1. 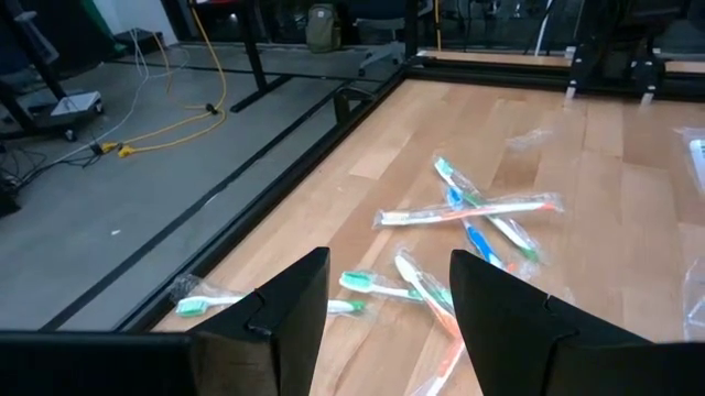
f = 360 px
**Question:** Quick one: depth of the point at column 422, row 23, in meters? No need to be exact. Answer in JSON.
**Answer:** {"value_m": 2.5}

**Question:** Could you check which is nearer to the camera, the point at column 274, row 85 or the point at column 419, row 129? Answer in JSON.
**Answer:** {"value": "point at column 419, row 129"}

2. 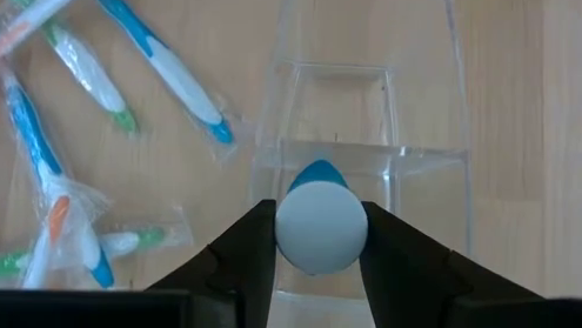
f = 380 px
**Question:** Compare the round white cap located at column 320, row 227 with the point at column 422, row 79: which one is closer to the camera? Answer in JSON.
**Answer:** {"value": "round white cap located at column 320, row 227"}

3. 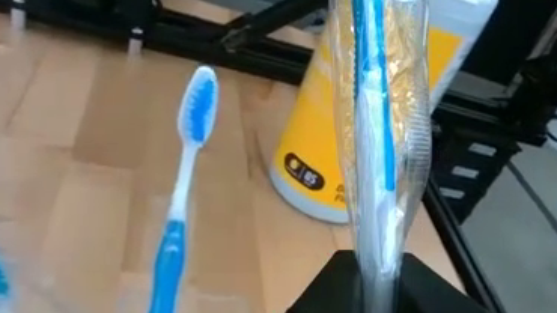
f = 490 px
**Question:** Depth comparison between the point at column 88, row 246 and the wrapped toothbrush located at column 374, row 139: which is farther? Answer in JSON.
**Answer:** {"value": "point at column 88, row 246"}

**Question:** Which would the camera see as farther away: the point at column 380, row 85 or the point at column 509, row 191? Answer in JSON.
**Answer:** {"value": "point at column 509, row 191"}

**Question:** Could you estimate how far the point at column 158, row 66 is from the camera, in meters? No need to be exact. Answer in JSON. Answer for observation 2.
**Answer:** {"value_m": 0.2}

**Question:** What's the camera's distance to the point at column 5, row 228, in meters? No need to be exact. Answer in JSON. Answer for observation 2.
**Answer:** {"value_m": 0.2}

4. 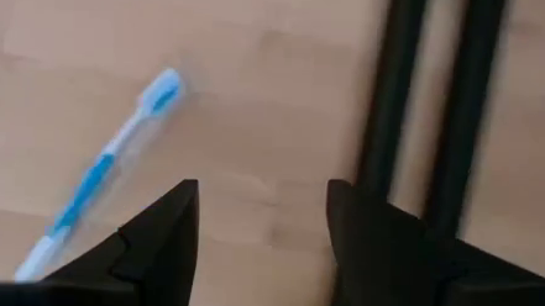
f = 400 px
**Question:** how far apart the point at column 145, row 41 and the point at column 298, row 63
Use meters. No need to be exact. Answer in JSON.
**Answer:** {"value_m": 0.1}

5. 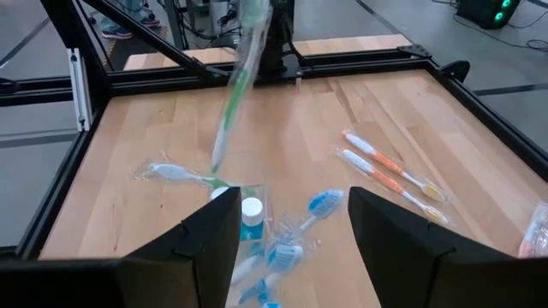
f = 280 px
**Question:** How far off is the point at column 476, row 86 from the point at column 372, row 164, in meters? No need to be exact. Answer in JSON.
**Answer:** {"value_m": 2.3}

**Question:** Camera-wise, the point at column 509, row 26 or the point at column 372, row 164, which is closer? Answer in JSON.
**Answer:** {"value": "point at column 372, row 164"}

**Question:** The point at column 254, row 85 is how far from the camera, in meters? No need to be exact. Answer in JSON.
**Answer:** {"value_m": 0.6}

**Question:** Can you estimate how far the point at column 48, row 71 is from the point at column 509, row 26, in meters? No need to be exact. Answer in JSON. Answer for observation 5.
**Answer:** {"value_m": 4.4}

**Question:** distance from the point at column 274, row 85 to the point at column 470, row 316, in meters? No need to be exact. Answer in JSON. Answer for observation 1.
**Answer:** {"value_m": 3.4}

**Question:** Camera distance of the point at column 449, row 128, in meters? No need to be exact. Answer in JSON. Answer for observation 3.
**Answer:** {"value_m": 0.7}

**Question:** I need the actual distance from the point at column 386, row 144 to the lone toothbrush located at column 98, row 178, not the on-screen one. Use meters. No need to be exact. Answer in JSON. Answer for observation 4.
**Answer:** {"value_m": 0.2}

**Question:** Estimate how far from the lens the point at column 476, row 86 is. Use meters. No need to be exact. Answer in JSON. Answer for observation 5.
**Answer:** {"value_m": 2.1}

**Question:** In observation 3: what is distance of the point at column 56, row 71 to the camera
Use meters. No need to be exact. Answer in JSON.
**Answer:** {"value_m": 0.5}

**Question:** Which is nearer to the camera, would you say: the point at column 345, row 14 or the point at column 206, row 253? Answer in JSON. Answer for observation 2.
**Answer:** {"value": "point at column 206, row 253"}

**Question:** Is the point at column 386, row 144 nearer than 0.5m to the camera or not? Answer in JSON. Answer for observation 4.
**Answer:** {"value": true}

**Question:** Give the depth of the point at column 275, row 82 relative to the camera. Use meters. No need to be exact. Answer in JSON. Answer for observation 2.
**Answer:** {"value_m": 0.2}

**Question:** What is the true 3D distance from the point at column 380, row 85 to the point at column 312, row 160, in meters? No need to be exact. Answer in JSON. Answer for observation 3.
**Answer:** {"value_m": 0.3}

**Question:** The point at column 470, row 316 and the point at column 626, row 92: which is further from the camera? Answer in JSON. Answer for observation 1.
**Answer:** {"value": "point at column 626, row 92"}

